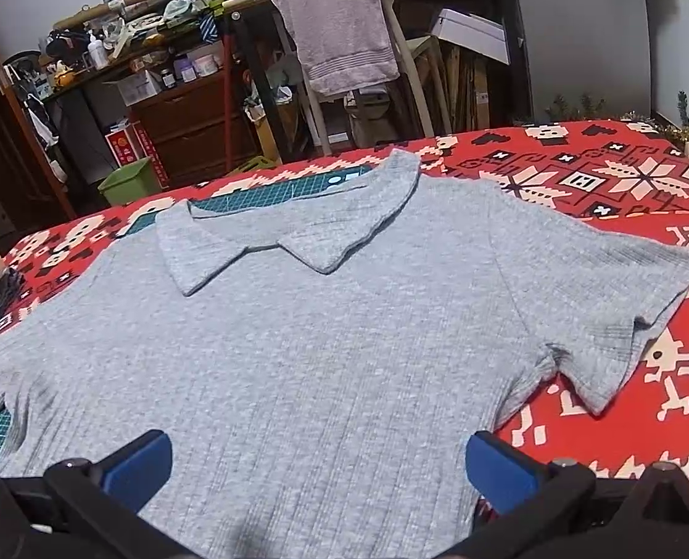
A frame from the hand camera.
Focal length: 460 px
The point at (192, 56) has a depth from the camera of 1.75 meters.
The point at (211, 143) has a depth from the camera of 1.90 meters.
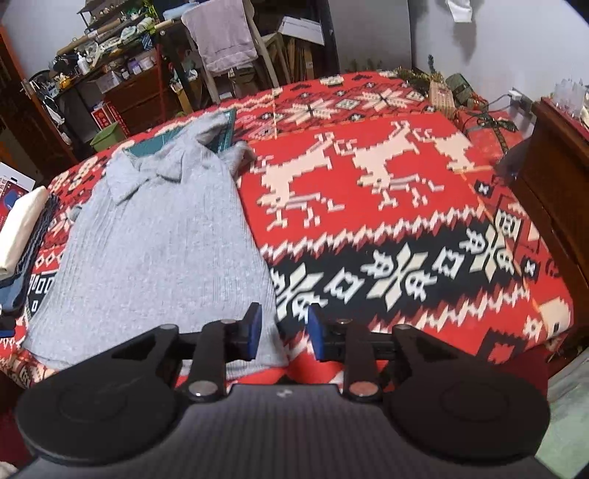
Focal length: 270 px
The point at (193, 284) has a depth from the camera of 0.25 meters.
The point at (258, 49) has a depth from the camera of 1.08 meters.
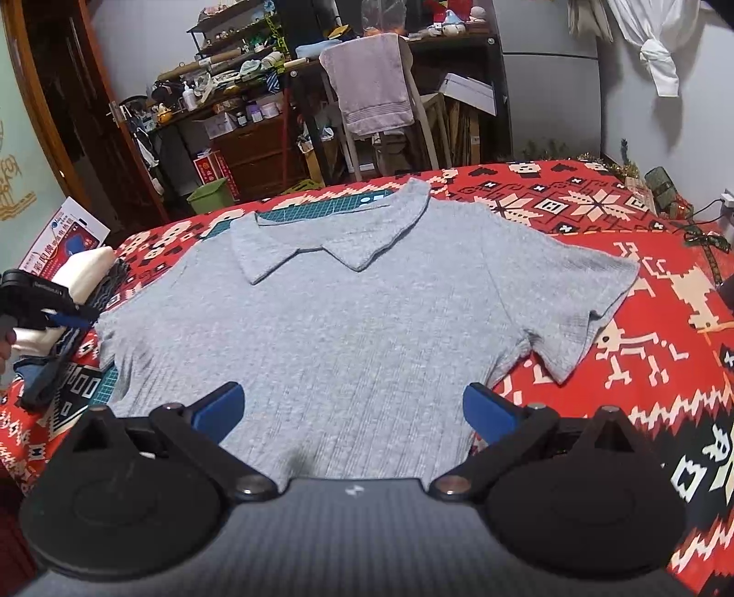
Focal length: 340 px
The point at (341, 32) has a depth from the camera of 1.34 meters.
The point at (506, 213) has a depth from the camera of 0.35 meters.
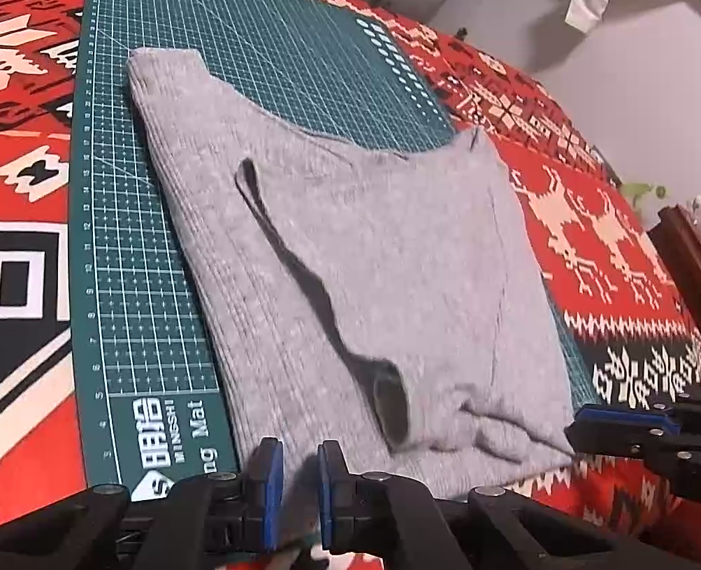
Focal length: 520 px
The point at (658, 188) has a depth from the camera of 1.21 meters.
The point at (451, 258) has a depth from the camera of 0.27 meters.
